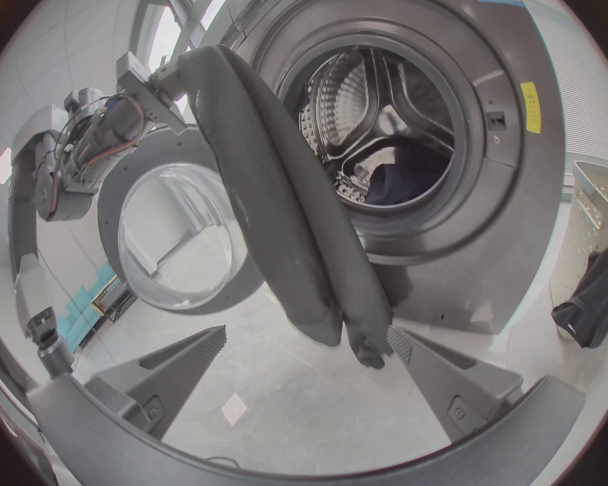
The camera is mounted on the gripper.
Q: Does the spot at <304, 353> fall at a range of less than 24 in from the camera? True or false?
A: True
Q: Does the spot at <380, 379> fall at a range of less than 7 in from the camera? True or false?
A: False
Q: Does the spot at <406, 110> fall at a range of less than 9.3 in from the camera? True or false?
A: False
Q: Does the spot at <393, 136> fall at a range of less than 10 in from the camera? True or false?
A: False
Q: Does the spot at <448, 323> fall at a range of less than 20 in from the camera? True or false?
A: True
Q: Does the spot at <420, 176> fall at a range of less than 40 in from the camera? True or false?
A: True
